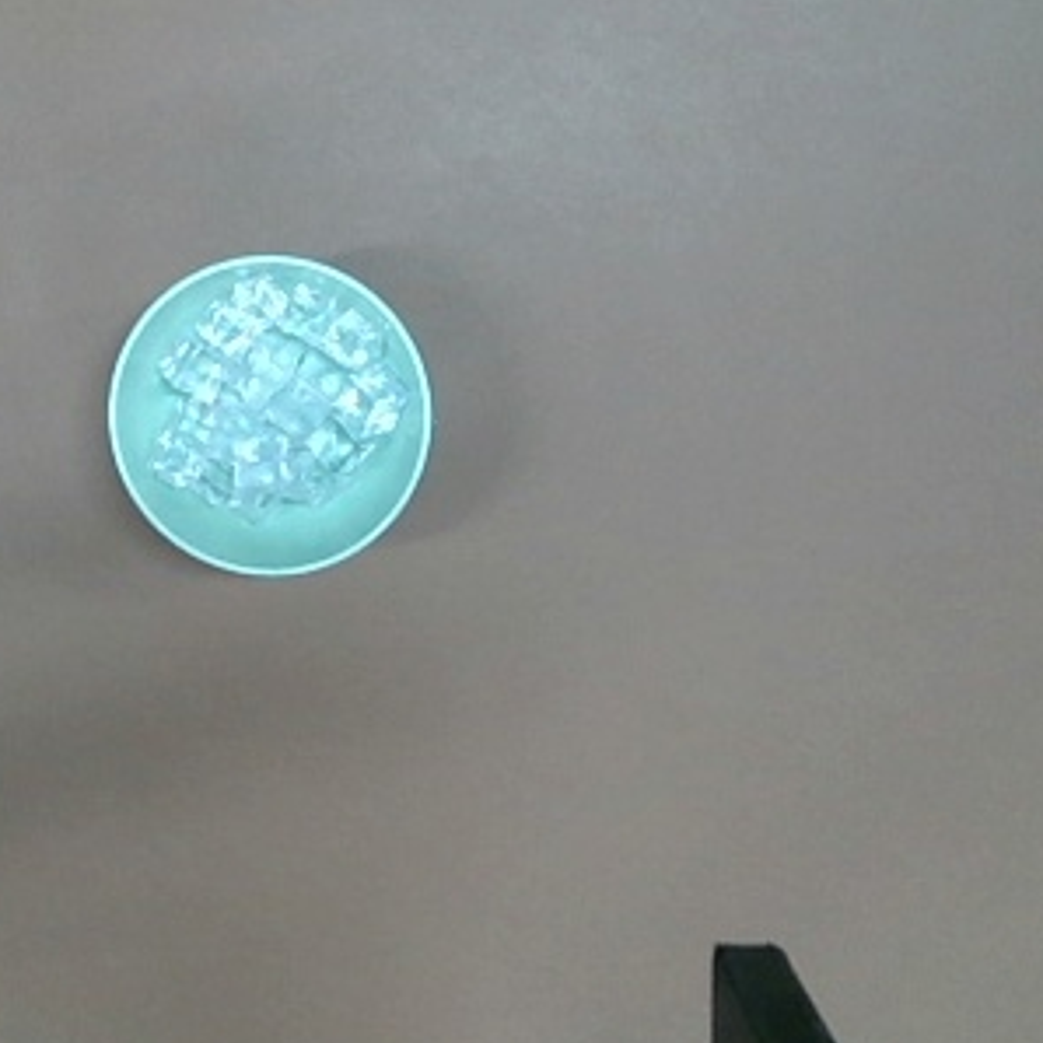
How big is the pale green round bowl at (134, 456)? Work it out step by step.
Real size ≈ 13.5 cm
Edges: (110, 416), (432, 416)
Size in pixels = 432 − 110 = 322 px
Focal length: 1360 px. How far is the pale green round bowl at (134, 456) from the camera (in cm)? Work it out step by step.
Distance = focal length × real size / size in pixels = 1360 × 13.5 / 322 = 57.0 cm
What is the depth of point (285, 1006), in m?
0.66
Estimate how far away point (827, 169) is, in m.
0.60
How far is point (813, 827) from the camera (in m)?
0.65
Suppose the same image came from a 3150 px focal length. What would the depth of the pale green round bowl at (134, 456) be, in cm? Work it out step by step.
Distance = focal length × real size / size in pixels = 3150 × 13.5 / 322 = 132.1 cm
